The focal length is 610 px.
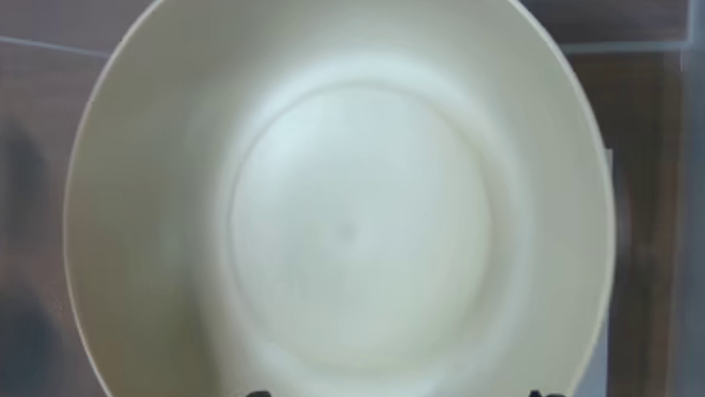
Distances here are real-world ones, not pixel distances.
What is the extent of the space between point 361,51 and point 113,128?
0.327 feet

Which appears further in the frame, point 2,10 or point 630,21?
point 2,10

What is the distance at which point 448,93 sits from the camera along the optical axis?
22.3cm

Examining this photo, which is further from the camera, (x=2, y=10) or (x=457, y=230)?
(x=2, y=10)

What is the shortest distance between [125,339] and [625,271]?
194 mm

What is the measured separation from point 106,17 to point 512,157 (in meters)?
0.245

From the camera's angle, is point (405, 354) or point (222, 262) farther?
point (222, 262)

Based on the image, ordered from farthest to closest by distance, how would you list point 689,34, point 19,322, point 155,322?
point 19,322 → point 155,322 → point 689,34

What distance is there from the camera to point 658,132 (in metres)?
0.227

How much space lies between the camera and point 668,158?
22.5cm

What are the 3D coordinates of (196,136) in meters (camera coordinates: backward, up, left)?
(-0.257, 0.025, 0.063)

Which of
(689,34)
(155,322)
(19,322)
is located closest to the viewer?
(689,34)

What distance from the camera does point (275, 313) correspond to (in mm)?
257

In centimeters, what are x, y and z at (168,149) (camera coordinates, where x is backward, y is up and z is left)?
(-25.5, 2.0, 7.3)

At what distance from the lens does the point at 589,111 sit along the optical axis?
0.550 feet

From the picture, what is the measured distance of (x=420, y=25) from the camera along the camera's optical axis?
21.4 centimetres

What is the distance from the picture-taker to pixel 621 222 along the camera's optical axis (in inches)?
9.15

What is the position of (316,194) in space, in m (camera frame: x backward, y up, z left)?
(-0.255, 0.002, 0.014)

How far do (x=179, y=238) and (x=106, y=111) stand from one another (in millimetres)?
57

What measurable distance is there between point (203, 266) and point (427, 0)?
0.142 metres

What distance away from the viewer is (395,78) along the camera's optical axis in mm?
233

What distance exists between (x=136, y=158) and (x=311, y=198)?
7.0 cm

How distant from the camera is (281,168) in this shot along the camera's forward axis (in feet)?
0.850
